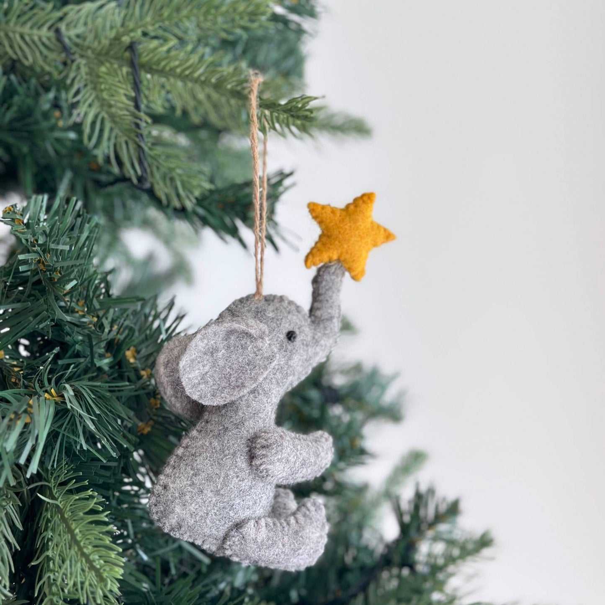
The physical length of the hanging ornament located at (250, 397) comes to roughly 145mm.
Measured from the camera, the yellow felt star is 322mm away.
Measured across, the twine hanging loop comes to 4mm.
Measured across, the yellow felt star comes to 31mm.
The estimate for the length of the twine hanging loop is 71mm.
From the look of it, the twine hanging loop is 305mm from the camera.
